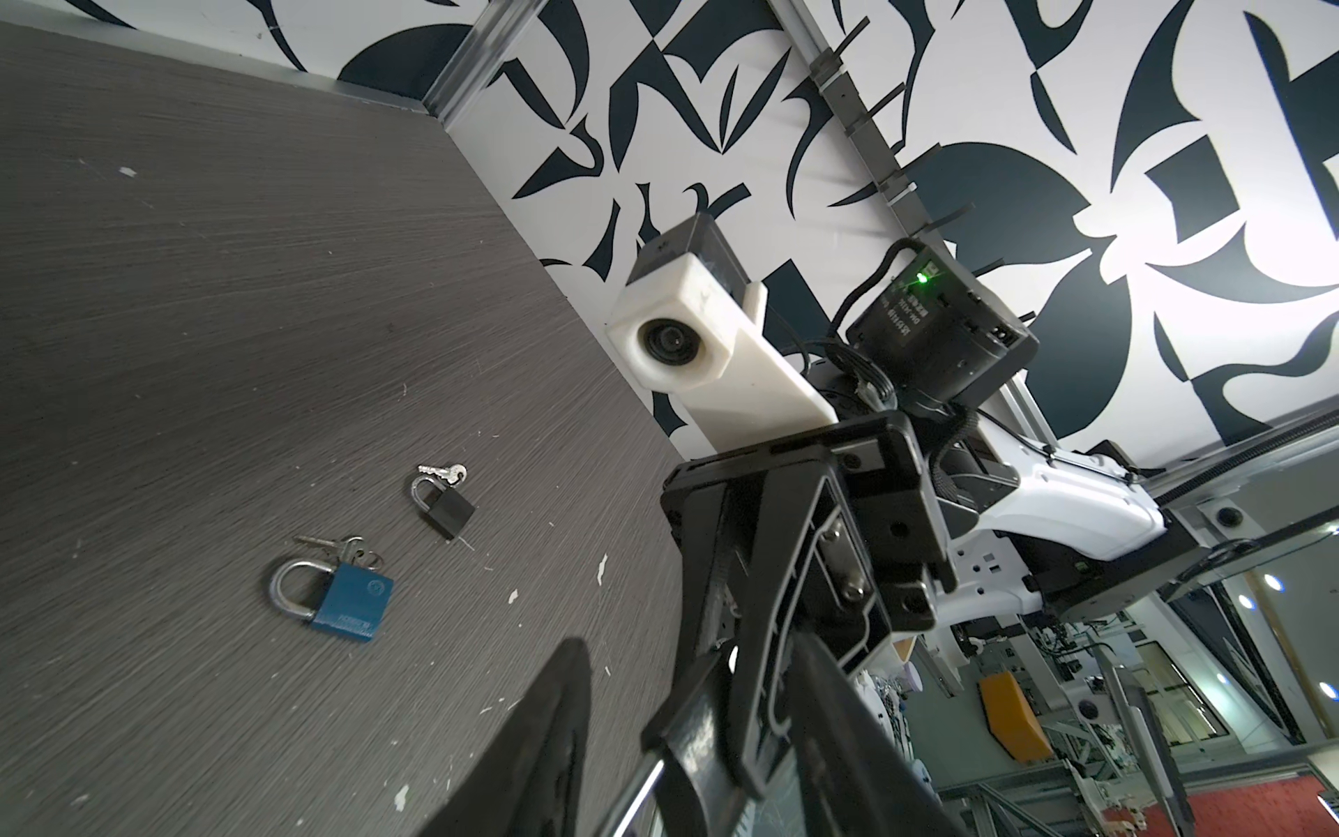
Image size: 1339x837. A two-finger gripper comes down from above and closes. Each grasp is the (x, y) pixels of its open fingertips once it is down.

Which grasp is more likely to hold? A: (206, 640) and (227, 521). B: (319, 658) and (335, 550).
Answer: B

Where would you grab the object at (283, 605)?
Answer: [[299, 651], [347, 553]]

